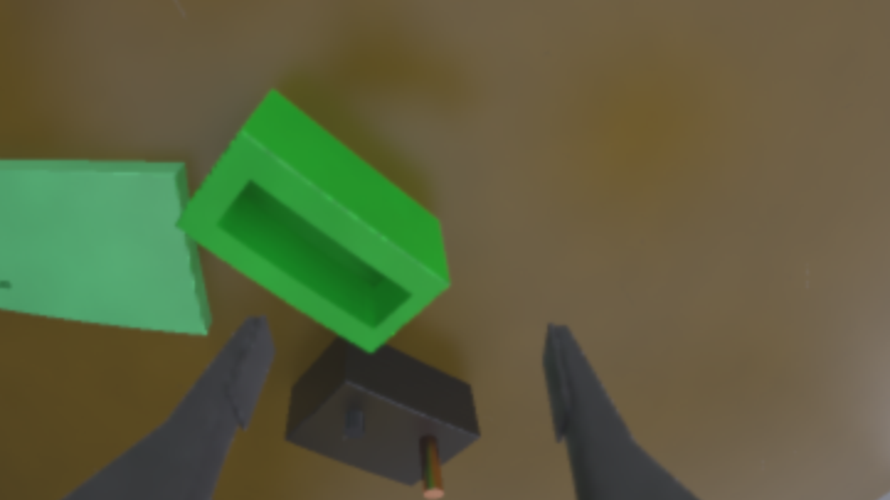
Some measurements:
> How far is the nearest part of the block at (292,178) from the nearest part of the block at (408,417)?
2.3 cm
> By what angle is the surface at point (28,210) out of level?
0 deg
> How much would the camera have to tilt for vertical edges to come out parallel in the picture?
56 deg
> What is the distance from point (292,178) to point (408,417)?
11.0 cm
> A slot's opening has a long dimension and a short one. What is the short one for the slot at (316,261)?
1.8 cm
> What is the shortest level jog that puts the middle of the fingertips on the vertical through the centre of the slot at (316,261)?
2.4 cm
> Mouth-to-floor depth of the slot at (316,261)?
2.2 cm
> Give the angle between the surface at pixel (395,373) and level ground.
90 deg
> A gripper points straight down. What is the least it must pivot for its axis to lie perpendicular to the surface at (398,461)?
0 deg
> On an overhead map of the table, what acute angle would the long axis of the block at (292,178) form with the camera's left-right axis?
44 deg
